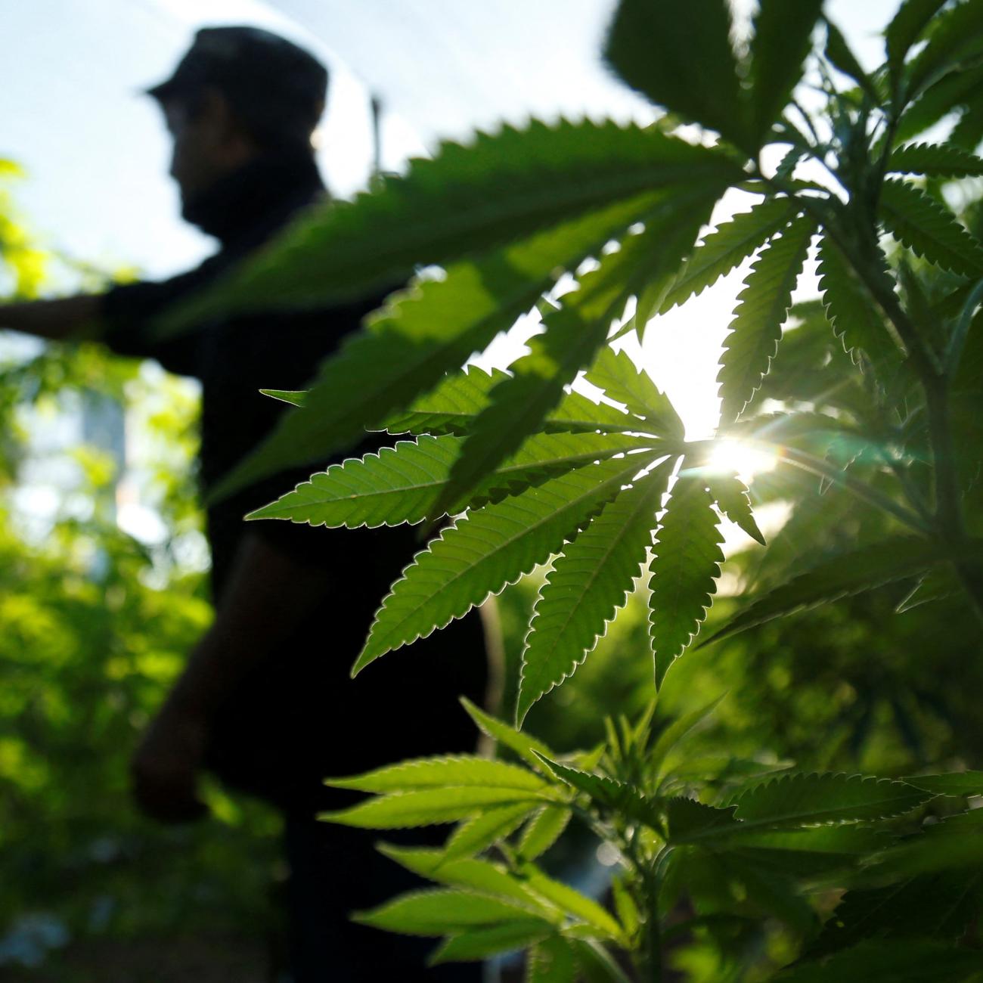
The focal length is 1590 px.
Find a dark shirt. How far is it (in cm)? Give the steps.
Position in the image: (360, 567)
Endpoints: (212, 189), (360, 769)
Size in pixels = sqrt((360 - 212)^2 + (769 - 189)^2) = 599 px
Actual size: about 72.7 cm
Distance = focal length * actual size / size in pixels = 1590 * 72.7 / 599 = 193.0 cm
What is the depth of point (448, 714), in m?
1.932
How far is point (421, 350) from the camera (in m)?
0.874
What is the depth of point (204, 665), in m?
1.891
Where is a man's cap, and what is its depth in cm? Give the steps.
Position in the image: (251, 72)
Endpoints: (180, 62), (325, 84)
Size in pixels = sqrt((325 - 180)^2 + (84 - 62)^2) = 147 px
Actual size: about 21.5 cm
Distance = focal length * actual size / size in pixels = 1590 * 21.5 / 147 = 232.6 cm
